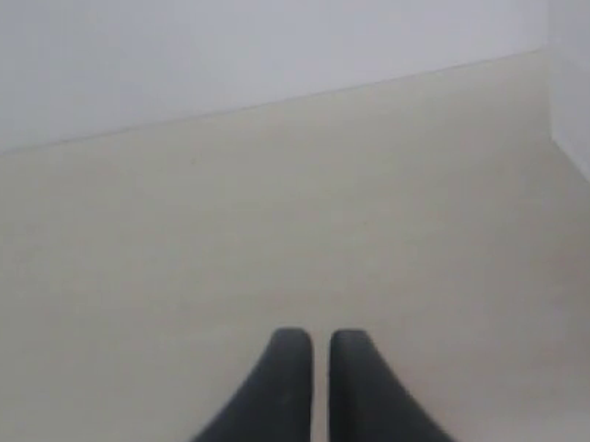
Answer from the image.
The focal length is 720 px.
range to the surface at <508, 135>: 0.419 m
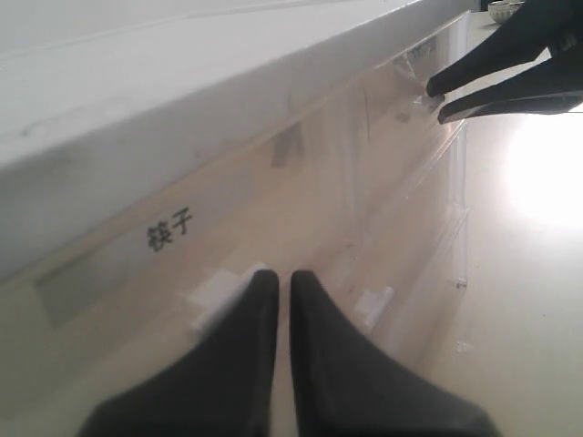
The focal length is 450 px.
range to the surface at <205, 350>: 0.076 m
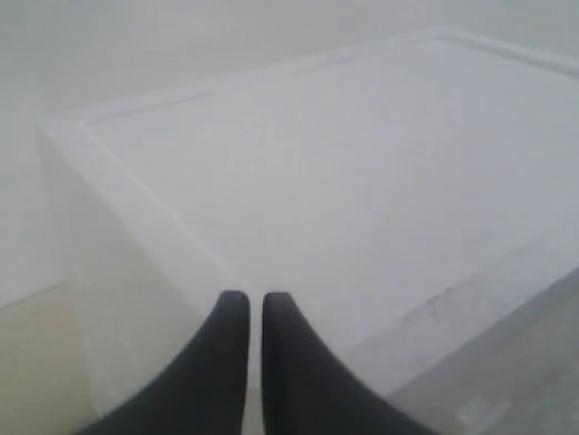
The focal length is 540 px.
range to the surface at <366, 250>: 0.224 m
